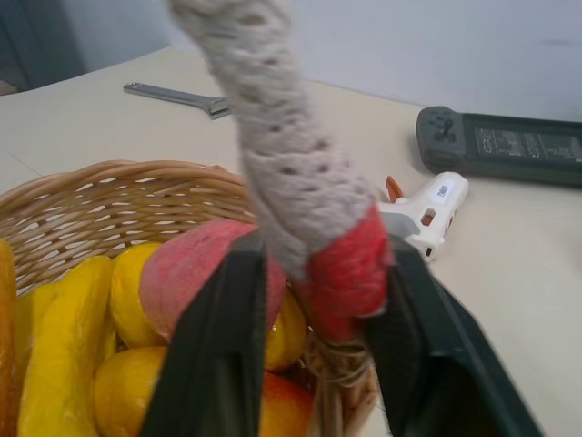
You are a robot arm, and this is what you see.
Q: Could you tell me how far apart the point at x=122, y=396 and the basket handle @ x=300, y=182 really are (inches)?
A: A string stretched from the point at x=122, y=396 to the basket handle @ x=300, y=182 would measure 5.8in.
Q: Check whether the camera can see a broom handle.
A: no
